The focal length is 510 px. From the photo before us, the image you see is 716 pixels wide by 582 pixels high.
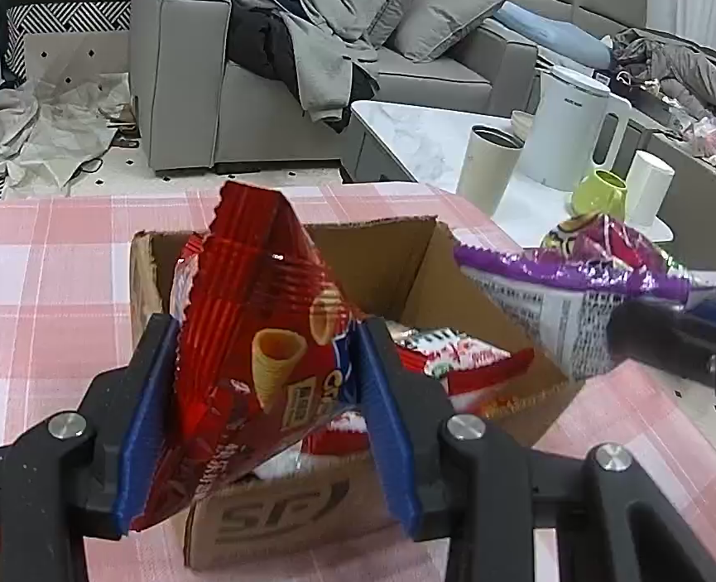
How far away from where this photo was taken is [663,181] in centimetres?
87.7

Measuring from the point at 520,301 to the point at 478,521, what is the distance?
105mm

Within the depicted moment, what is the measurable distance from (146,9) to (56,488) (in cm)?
144.2

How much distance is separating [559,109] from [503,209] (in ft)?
0.86

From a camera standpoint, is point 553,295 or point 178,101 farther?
point 178,101

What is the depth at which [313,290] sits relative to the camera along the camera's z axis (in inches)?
3.98

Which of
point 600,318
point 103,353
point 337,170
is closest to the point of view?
point 600,318

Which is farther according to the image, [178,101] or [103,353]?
[178,101]

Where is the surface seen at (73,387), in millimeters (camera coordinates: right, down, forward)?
(-171, 66, 277)

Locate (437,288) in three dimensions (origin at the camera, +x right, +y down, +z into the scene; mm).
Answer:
(52, -1, 335)

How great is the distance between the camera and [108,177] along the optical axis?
48.99 inches

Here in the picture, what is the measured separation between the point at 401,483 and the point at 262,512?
124mm

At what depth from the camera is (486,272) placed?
6.67 inches

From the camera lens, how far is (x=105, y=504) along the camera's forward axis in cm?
6.7

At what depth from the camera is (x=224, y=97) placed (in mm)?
1221

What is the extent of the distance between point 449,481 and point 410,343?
6.84 inches

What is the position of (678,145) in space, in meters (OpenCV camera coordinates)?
(0.804, -0.302, 1.034)

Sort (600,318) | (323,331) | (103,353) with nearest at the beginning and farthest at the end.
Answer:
(323,331) < (600,318) < (103,353)

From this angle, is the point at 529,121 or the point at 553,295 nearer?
the point at 553,295

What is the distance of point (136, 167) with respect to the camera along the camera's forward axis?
131.3 cm

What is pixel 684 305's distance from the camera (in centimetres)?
13.2

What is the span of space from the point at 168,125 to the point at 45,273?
100.3 centimetres

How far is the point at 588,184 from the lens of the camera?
2.732 feet
